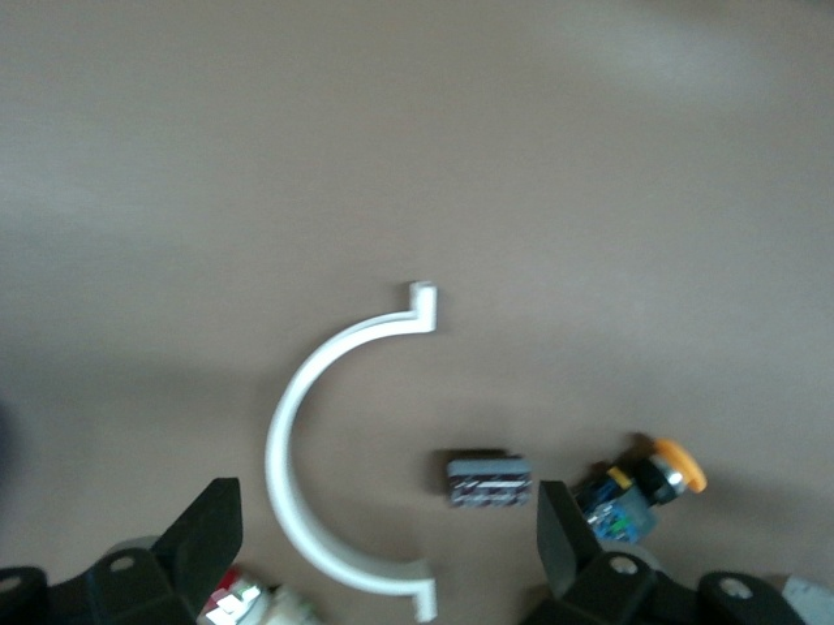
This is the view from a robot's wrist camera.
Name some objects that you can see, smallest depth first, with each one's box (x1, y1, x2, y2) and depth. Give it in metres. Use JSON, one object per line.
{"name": "white curved plastic part", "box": [266, 281, 437, 622], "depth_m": 0.285}
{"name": "small dark rectangular block", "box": [446, 456, 532, 508], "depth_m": 0.287}

